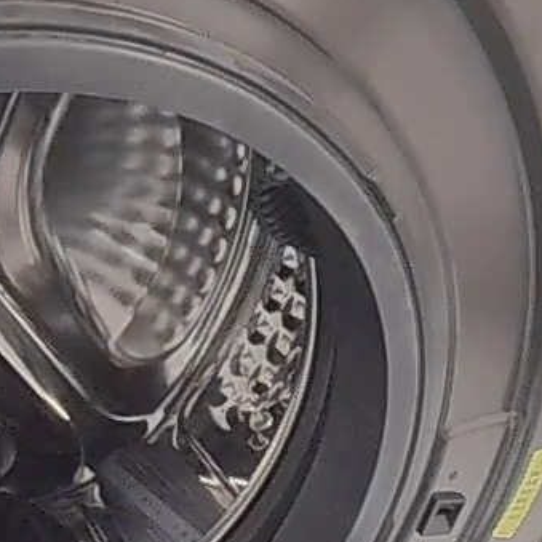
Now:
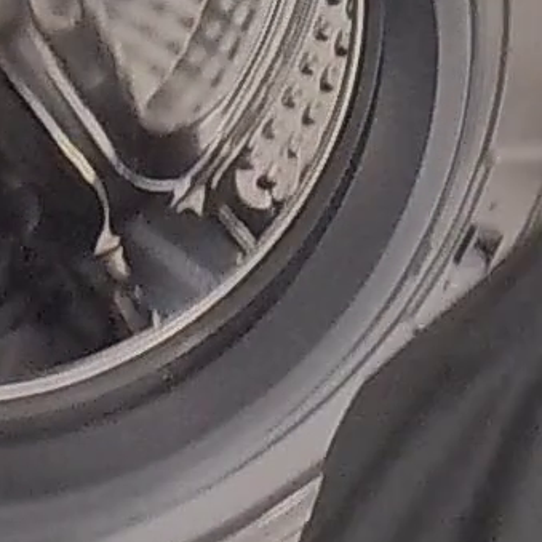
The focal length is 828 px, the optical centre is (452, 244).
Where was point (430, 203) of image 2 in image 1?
[389, 490]
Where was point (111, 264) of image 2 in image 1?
[87, 497]
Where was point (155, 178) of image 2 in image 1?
[128, 411]
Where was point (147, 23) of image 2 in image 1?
[113, 264]
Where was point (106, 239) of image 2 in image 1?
[82, 473]
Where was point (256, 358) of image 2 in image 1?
out of view
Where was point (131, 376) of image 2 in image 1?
out of view
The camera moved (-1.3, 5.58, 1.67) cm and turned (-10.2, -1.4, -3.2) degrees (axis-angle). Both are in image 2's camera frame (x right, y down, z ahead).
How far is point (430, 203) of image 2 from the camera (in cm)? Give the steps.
Same point in image 1: (389, 490)
Lens distortion: too large to triangulate
Estimated depth ≈ 34.2 cm
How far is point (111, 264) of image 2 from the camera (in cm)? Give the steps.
Same point in image 1: (87, 497)
Lens distortion: too large to triangulate
Estimated depth ≈ 55.6 cm
